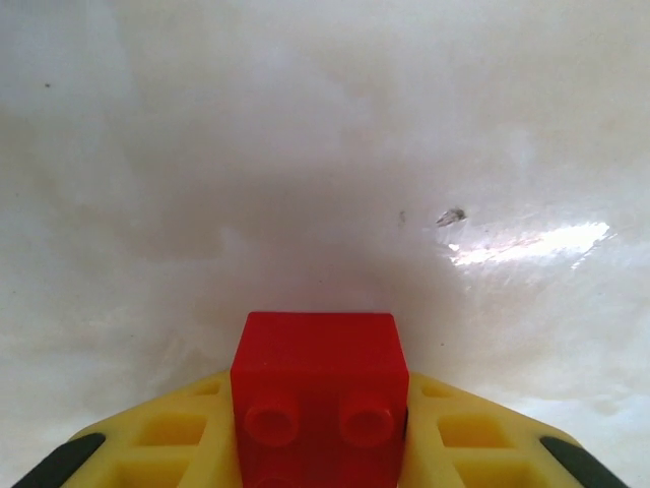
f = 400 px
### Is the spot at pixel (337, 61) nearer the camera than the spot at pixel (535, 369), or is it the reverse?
the spot at pixel (337, 61)

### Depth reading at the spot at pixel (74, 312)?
87 mm

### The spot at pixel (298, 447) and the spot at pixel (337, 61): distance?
70 mm

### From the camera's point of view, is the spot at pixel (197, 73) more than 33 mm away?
yep

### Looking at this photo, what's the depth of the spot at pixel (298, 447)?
75 mm

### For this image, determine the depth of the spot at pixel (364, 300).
86 mm

